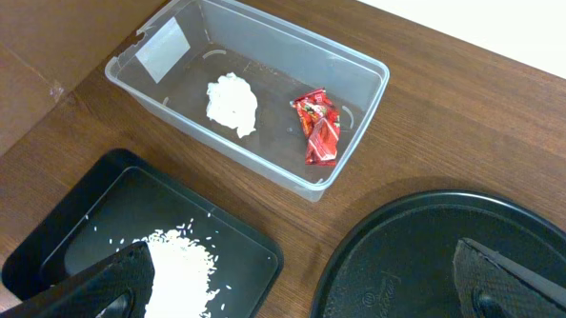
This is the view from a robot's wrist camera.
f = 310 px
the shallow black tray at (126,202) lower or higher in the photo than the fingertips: higher
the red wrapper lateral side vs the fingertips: right
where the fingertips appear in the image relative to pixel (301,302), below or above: above
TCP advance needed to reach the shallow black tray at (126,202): 26 cm
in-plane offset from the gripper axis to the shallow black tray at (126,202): left: 23 cm and down: 17 cm
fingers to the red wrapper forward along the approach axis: 34 cm
